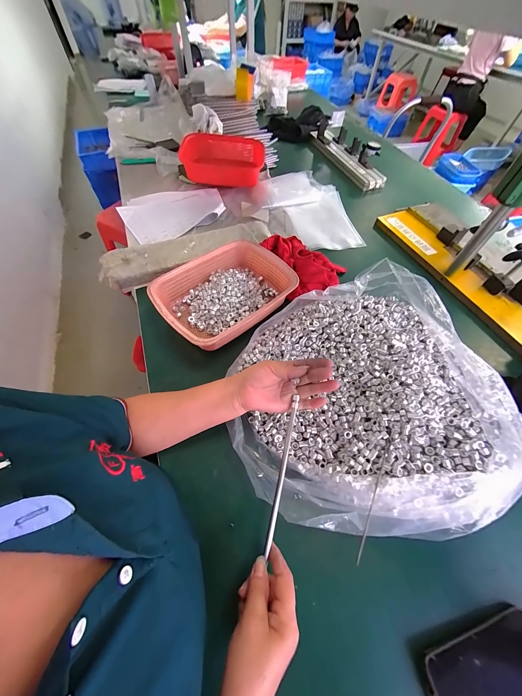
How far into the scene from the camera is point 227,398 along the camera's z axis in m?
0.37

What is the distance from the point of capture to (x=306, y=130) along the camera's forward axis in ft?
3.62

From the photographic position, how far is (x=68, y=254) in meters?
1.66

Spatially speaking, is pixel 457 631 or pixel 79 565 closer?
pixel 79 565

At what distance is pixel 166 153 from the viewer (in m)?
0.92

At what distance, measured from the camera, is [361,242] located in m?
0.74

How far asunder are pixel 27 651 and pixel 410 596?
1.341 ft

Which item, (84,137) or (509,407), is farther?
(84,137)

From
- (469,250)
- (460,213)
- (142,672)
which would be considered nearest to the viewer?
(142,672)

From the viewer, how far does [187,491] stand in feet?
1.26

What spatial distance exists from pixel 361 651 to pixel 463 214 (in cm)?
140.7

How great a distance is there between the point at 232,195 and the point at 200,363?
2.124 feet

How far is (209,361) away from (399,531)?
1.361 feet

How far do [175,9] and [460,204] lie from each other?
147.9 cm

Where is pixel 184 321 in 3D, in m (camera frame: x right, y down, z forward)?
(-0.175, -0.061, 0.551)

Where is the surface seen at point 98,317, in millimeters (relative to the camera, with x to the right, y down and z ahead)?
(-960, -180, 1418)

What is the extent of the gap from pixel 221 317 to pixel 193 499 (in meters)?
0.34

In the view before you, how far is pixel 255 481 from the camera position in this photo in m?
0.37

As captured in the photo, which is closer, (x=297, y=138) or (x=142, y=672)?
(x=142, y=672)

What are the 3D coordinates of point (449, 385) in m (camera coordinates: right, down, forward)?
(0.347, 0.069, 0.442)

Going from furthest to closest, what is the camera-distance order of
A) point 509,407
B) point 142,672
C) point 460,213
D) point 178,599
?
point 460,213
point 509,407
point 178,599
point 142,672

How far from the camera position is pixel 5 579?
14.1 centimetres

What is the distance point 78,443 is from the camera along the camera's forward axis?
0.23 metres
